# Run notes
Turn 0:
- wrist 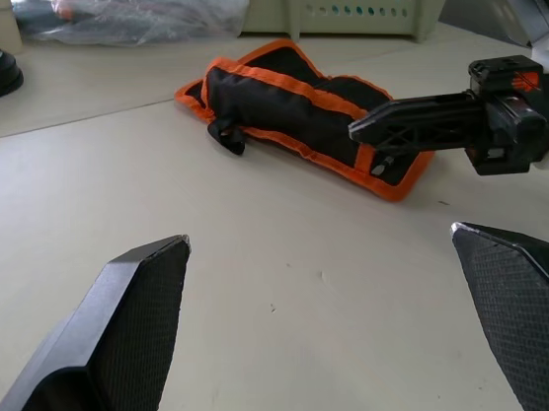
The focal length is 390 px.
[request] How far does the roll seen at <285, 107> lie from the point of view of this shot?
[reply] I'd estimate 270 millimeters.
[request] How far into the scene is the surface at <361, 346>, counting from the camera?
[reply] It's roughly 172 millimeters from the lens.
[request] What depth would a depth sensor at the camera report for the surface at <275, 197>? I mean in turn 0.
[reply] The surface at <275, 197> sits about 251 millimeters away.
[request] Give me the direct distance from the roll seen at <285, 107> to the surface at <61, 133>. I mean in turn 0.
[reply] Around 164 millimeters, point to point.
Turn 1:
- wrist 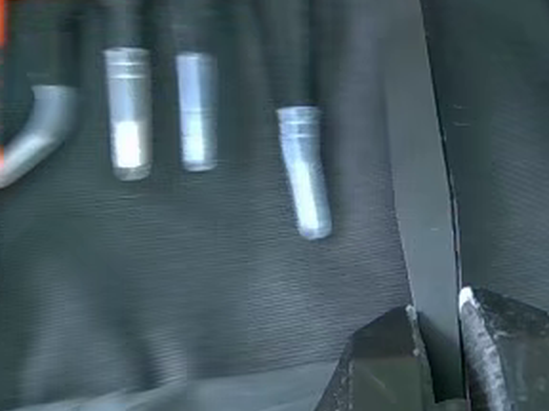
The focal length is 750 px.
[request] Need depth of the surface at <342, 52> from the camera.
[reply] 149 millimeters.
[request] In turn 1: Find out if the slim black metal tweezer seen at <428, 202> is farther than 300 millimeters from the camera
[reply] no
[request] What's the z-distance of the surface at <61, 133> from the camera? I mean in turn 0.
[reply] Roughly 284 millimeters.
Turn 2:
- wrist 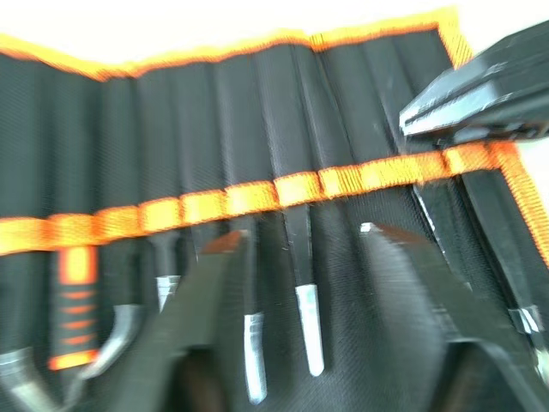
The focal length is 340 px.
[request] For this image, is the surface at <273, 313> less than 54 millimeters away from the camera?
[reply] no
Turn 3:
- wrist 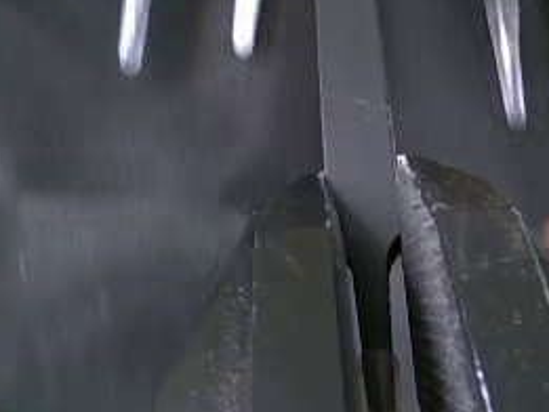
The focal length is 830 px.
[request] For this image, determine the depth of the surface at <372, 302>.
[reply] It's about 91 millimeters away.
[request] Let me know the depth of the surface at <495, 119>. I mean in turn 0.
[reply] Approximately 199 millimeters.
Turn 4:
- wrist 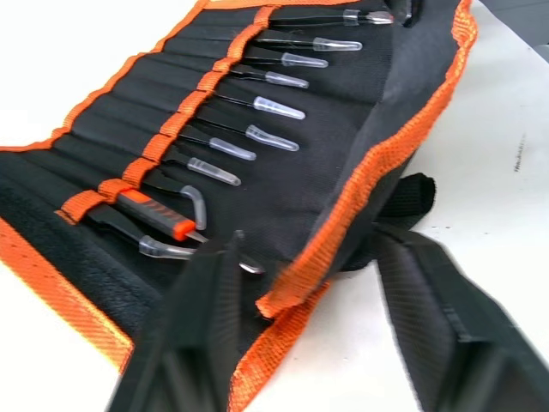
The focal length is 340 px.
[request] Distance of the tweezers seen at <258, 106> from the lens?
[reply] 167 millimeters or so.
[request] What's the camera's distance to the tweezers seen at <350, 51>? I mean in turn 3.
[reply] The tweezers seen at <350, 51> sits about 112 millimeters away.
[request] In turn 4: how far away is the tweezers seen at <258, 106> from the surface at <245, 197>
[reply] Looks like 55 millimeters.
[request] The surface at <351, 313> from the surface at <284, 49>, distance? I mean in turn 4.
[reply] Just about 147 millimeters.
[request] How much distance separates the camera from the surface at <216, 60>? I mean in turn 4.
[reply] Maybe 195 millimeters.
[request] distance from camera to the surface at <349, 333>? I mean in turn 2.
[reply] About 107 millimeters.
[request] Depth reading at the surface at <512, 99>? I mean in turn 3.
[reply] 155 millimeters, roughly.
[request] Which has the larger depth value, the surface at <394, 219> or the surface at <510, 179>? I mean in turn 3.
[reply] The surface at <510, 179> is the farther one.
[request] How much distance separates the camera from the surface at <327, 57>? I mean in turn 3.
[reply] About 113 millimeters.
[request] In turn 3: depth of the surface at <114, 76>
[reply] 141 millimeters, roughly.
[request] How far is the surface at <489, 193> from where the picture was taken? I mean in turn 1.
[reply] Close to 141 millimeters.
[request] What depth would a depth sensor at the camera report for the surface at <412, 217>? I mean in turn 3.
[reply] I'd estimate 85 millimeters.
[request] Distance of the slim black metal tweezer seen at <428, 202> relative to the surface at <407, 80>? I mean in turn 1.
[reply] They're about 27 millimeters apart.
